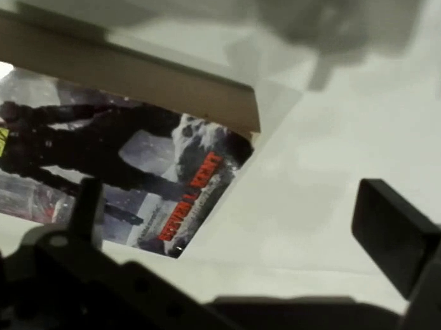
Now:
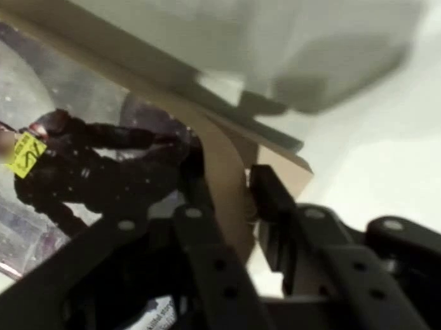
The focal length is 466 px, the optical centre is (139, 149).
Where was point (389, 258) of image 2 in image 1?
on the gripper
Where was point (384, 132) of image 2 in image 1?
out of view
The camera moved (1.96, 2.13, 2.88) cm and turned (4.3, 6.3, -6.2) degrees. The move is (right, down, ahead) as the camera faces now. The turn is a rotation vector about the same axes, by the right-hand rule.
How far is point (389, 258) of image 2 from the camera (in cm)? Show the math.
Match in image 1: it moves with the camera, so can't triangulate
Depth by eye ≈ 11.6 cm
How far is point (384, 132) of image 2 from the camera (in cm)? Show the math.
Match in image 1: out of view, so can't triangulate
Depth by eye ≈ 20.1 cm
